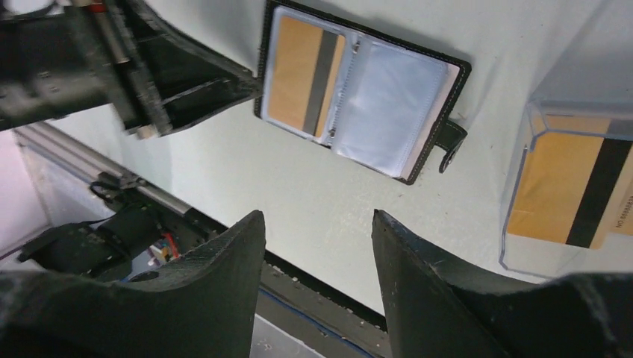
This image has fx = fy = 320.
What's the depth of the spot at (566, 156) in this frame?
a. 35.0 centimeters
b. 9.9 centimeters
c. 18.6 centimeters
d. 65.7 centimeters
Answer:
c.
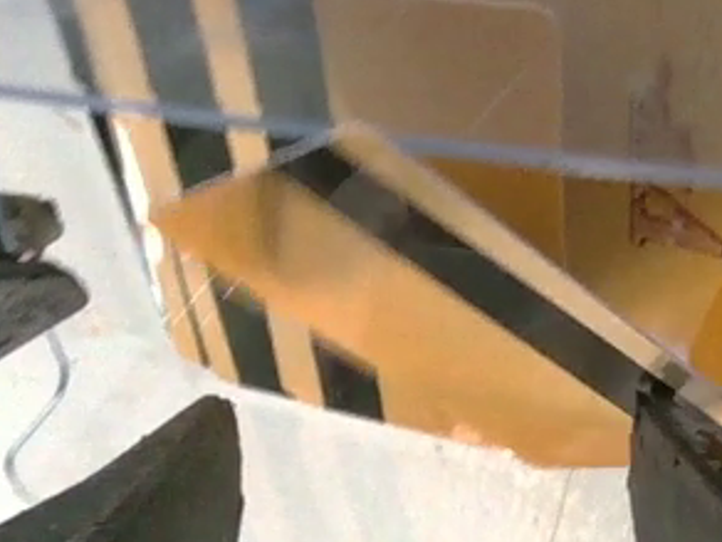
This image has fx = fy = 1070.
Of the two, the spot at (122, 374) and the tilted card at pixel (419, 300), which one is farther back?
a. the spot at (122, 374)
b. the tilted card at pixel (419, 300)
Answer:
a.
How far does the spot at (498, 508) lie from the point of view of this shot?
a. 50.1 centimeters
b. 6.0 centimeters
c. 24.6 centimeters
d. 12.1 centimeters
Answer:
c.
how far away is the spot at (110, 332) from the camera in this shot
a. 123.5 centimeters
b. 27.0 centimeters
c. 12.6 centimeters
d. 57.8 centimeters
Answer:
b.
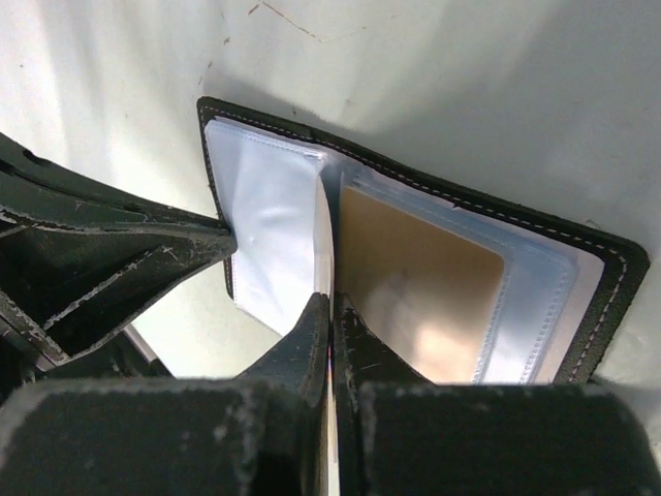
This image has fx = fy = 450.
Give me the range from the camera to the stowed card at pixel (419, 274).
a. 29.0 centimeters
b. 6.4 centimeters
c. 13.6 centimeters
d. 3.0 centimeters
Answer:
c.
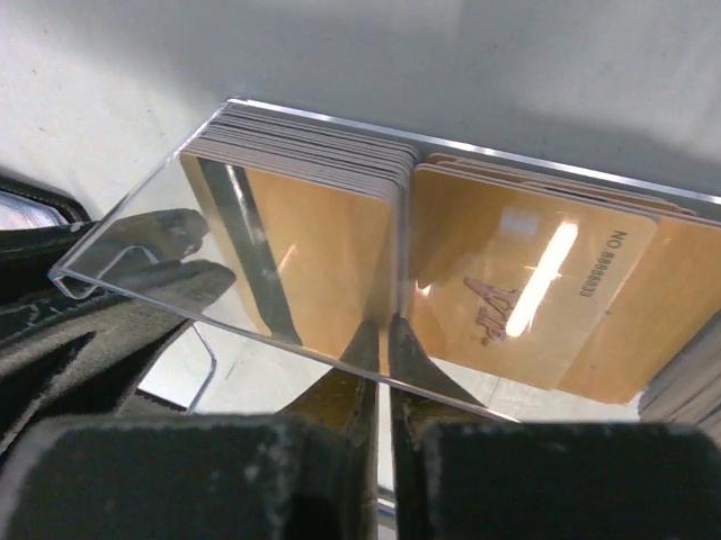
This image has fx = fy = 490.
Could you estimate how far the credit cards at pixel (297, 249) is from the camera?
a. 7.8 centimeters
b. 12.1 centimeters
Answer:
b.
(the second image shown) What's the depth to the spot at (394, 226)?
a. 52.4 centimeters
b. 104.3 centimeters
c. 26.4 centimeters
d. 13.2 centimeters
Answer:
d.
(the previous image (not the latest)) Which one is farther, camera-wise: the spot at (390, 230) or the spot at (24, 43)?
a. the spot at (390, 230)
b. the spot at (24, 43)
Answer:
b.
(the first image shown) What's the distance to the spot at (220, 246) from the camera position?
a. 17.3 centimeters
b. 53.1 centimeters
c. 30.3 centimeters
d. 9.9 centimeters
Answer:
d.
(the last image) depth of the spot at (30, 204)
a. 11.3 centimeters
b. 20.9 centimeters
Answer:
b.
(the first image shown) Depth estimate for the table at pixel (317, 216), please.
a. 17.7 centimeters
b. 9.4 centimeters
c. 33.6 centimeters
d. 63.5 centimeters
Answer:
c.
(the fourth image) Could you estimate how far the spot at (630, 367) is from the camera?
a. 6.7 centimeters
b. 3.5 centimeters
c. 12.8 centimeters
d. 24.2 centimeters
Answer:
c.
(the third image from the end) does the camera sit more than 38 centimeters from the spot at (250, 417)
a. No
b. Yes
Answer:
a.
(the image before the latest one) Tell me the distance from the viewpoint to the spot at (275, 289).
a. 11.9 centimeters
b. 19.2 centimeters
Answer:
b.
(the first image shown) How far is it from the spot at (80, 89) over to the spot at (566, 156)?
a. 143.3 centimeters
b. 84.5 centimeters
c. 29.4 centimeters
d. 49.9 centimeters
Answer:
c.
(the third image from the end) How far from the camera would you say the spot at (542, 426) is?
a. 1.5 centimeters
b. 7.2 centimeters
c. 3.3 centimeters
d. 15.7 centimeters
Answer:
d.
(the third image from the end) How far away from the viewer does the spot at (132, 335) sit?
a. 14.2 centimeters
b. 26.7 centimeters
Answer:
b.
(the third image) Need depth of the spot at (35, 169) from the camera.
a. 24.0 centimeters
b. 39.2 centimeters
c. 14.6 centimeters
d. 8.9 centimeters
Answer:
c.
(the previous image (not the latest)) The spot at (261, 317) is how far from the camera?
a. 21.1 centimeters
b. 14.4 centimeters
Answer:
a.
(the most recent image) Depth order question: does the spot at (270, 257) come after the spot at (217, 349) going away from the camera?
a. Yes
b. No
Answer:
b.
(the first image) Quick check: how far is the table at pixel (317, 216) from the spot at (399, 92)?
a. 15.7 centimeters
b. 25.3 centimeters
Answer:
a.
